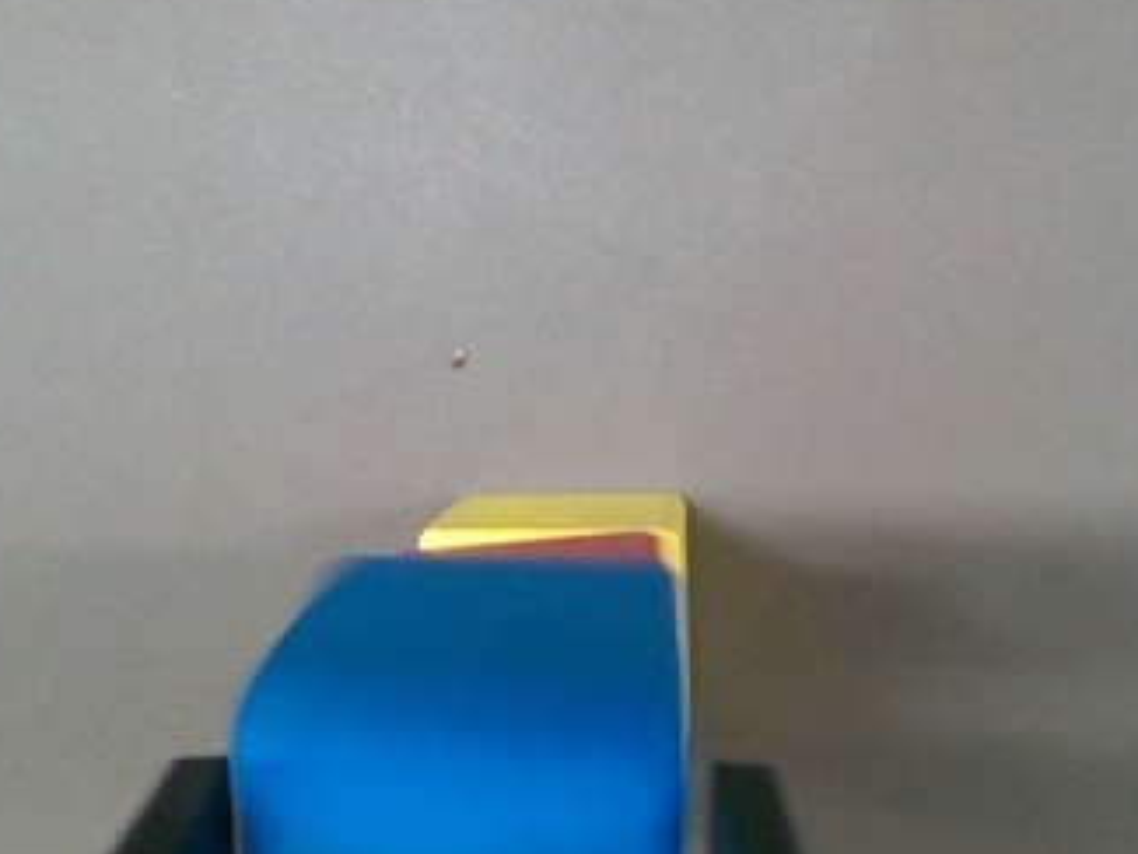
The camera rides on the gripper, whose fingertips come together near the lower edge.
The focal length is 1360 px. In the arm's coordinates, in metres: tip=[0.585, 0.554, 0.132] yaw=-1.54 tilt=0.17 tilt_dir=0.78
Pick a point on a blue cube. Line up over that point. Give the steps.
Blue cube: pixel (467, 831)
Spot straight below the gripper: (483, 837)
Offset right in the image ≈ 0.002 m
Offset up in the image ≈ 0.008 m
Image right, in the arm's axes = (cos(yaw), sin(yaw)) = (cos(-1.54), sin(-1.54)) = (0.031, -1.000)
Image up, in the arm's axes = (-sin(yaw), cos(yaw)) = (1.000, 0.031)
Move = offset right · image right + offset up · image up = 0.002 · (0.031, -1.000) + 0.008 · (1.000, 0.031) = (0.008, -0.002) m
New position = tip + move = (0.585, 0.554) + (0.008, -0.002) = (0.593, 0.552) m
Length of the move = √(0.008² + (-0.002)²) = 0.008 m
Lined up to begin with (within 0.02 m)? 0.008 < 0.02, so yes
